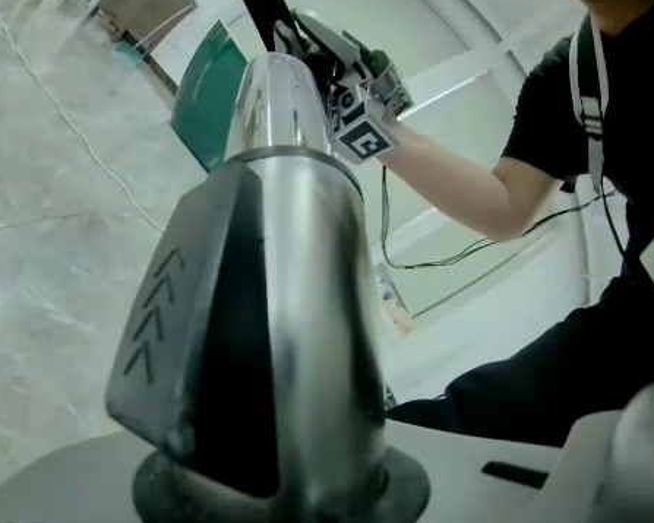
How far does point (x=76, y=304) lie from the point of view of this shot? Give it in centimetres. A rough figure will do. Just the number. 23
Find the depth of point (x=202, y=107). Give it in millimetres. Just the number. 998
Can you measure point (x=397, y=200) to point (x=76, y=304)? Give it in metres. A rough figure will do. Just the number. 2.18
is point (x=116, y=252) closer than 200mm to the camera nope
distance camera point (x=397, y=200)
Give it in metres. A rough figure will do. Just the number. 2.03
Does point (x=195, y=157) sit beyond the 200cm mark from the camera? nope
